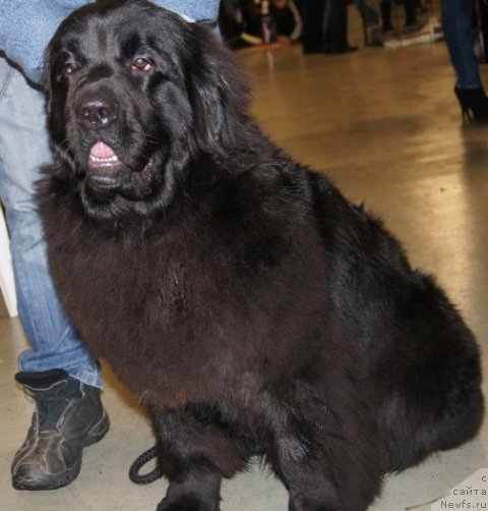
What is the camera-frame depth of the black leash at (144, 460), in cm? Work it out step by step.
Edges: (149, 447), (149, 484)
True size parallel to the image plane ~ 11.3 cm
Size in pixels = 484 - 447 = 37 px
Focal length ~ 860 px
Distance = focal length * true size / size in pixels = 860 * 11.3 / 37 = 262.6 cm
